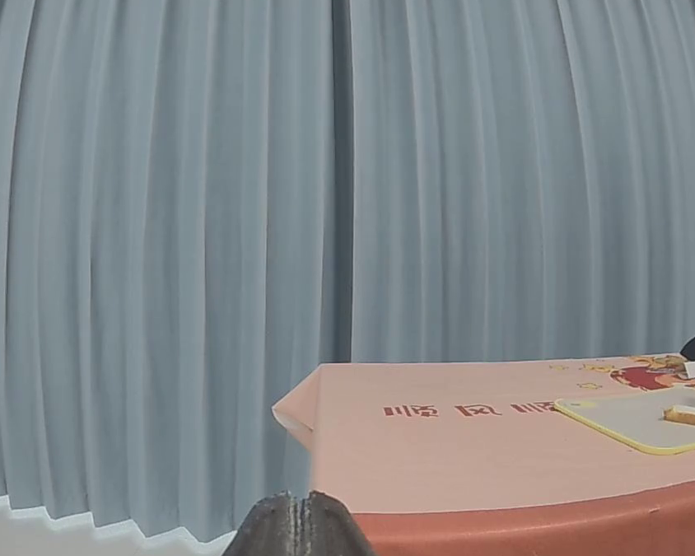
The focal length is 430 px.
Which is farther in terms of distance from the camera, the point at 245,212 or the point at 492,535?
the point at 245,212

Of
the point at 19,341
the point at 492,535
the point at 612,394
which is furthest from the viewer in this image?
the point at 19,341

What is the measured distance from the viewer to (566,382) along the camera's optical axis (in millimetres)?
656

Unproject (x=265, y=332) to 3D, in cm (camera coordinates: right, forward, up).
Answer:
(-24.5, 127.1, -16.5)

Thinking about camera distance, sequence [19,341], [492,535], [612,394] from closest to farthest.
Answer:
[492,535]
[612,394]
[19,341]

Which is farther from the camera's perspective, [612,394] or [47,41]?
[47,41]

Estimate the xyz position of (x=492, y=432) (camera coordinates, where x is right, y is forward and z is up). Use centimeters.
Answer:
(15.6, 43.5, -16.2)

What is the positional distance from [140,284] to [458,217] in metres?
1.032

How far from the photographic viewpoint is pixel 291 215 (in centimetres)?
129.2

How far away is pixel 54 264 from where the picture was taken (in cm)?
124.6

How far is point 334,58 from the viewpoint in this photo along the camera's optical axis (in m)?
1.336

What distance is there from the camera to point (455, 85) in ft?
4.417

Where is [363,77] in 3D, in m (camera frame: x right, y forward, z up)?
(0.063, 1.304, 0.641)

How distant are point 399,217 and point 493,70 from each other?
2.034 ft

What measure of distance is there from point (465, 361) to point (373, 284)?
1.261 feet

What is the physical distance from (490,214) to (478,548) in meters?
1.209

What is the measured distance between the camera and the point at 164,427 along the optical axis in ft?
4.206

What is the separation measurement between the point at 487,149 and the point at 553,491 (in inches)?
48.22

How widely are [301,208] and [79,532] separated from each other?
1.346 m

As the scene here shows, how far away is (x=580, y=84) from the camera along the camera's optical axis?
1365 millimetres

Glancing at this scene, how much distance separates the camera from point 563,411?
49.3 centimetres

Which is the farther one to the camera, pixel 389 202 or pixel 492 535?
pixel 389 202

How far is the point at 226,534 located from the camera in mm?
1286
